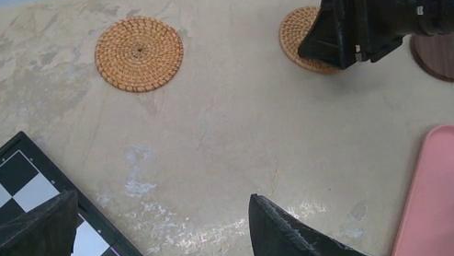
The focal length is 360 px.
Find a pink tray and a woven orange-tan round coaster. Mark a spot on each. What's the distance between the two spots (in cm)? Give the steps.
Pink tray: pixel (432, 243), depth ≈ 36.4 cm
Woven orange-tan round coaster: pixel (138, 52), depth ≈ 43.7 cm
Offset in the image plane ≈ 37.7 cm
Depth offset = 43.7 - 36.4 = 7.3 cm
Total distance = sqrt(offset in the image plane^2 + depth offset^2) = sqrt(37.7^2 + 7.3^2) = 38.4 cm
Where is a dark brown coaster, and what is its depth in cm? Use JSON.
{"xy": [443, 56], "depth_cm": 43.9}
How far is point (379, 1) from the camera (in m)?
0.312
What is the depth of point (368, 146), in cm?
40.2
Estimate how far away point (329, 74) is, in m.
0.434
